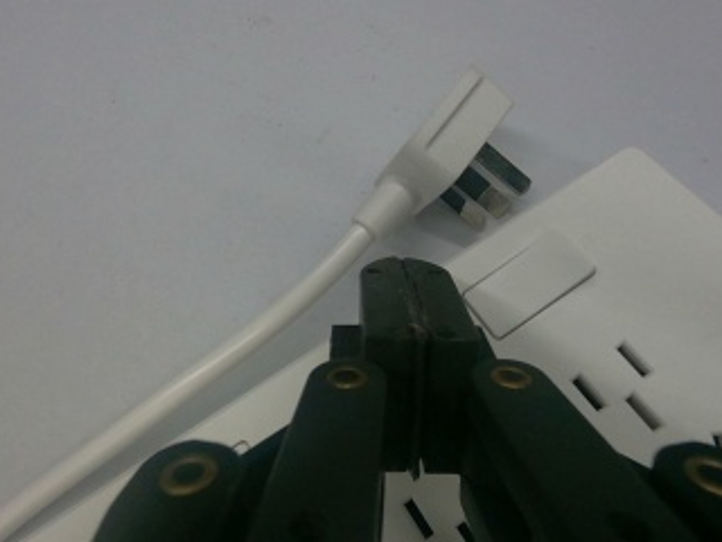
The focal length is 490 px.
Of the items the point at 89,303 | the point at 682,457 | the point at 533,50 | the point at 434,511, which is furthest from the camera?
the point at 533,50

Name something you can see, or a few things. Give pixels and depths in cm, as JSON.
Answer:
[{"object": "strip", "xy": [671, 339], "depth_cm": 10.6}, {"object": "plug", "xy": [450, 145], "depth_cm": 12.4}, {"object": "flat switch", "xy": [533, 281], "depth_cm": 11.4}]

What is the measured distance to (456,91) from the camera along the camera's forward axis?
127mm

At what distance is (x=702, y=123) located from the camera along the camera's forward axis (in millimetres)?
157

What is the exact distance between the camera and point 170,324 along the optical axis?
0.150 m

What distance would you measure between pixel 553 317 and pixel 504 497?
0.056 meters

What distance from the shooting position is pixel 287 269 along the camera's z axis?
0.502ft

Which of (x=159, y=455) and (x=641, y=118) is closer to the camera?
(x=159, y=455)

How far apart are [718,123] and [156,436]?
0.196 meters

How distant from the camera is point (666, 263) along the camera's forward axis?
11.3 centimetres

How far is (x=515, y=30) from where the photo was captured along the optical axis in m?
0.182

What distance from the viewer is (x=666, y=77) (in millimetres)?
165

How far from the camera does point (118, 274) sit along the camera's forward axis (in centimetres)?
15.9

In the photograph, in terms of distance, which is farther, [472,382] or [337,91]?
[337,91]

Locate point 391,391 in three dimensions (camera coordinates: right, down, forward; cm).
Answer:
(0.5, 1.9, 7.8)

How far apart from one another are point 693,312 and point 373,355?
0.078m

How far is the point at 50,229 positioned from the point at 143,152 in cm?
4.2

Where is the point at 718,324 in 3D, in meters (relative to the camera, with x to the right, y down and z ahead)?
(0.078, 0.012, 0.106)
